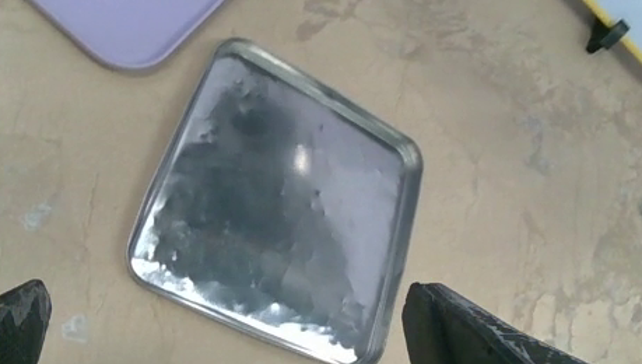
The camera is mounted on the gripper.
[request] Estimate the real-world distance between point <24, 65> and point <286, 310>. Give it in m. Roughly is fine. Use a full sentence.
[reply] The direct distance between point <24, 65> and point <286, 310> works out to 0.23 m.
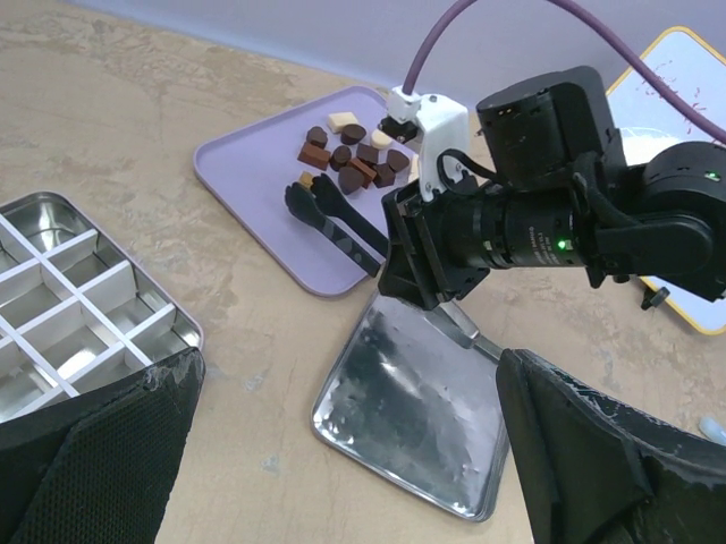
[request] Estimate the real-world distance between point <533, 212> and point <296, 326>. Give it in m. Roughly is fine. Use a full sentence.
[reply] The direct distance between point <533, 212> and point <296, 326> works out to 0.25 m.
